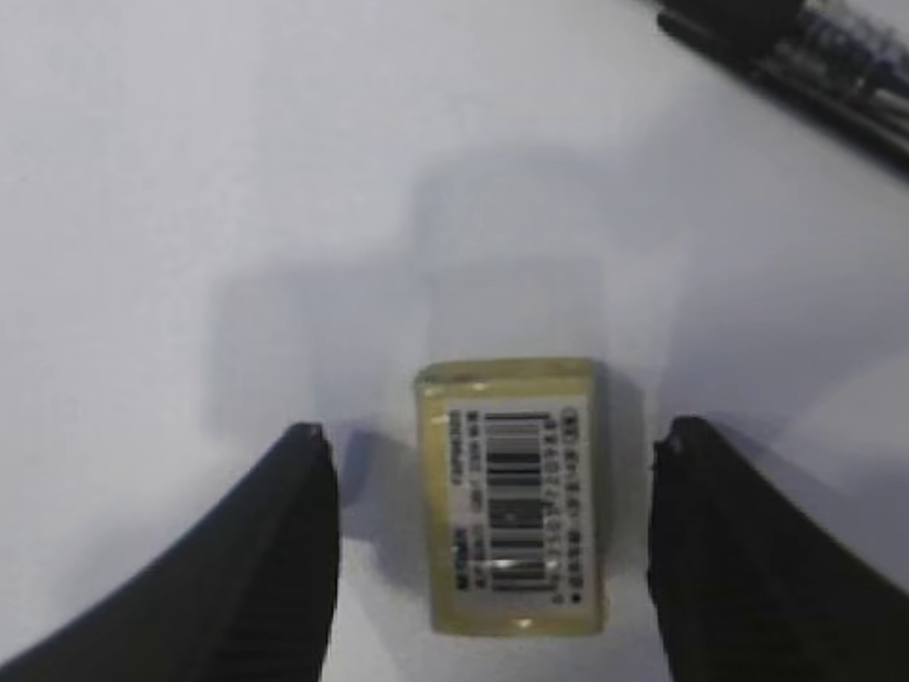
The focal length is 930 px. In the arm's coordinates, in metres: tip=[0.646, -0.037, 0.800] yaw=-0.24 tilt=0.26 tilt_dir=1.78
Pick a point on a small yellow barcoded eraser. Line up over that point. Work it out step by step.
Small yellow barcoded eraser: pixel (513, 522)
Going straight down, the gripper lands at: (488, 447)
Gap right in the image: about 0.004 m
Gap up in the image: about -0.006 m
Image right, in the arm's axes = (cos(yaw), sin(yaw)) = (cos(-0.24), sin(-0.24)) = (0.971, -0.238)
Image up, in the arm's axes = (-sin(yaw), cos(yaw)) = (0.238, 0.971)
Move = gap right * image right + gap up * image up = 0.004 * (0.971, -0.238) + (-0.006) * (0.238, 0.971) = (0.002, -0.007) m
Target = tip + move = (0.646, -0.037) + (0.002, -0.007) = (0.648, -0.044) m
Distance to move = sqrt(0.002^2 + (-0.007)^2) = 0.007 m
Lined up before the move (within 0.02 m)? 0.007 < 0.02, so yes
